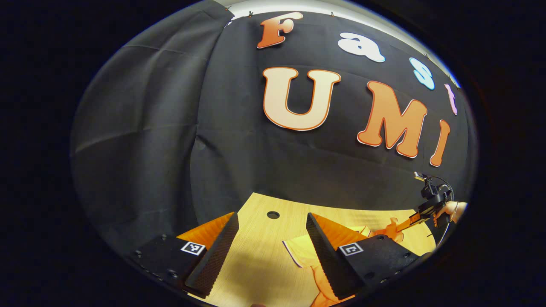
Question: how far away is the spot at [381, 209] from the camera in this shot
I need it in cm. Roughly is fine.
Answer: Somewhere near 53 centimetres.

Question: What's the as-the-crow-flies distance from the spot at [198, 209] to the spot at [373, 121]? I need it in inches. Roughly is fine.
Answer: 39 inches

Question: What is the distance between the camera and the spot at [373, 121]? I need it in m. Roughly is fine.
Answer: It's roughly 0.43 metres from the lens.

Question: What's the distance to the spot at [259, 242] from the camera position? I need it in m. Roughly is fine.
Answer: Its depth is about 0.40 metres.

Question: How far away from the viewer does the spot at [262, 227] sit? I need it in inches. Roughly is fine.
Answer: I'd estimate 19 inches.

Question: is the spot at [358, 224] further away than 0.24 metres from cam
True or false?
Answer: true

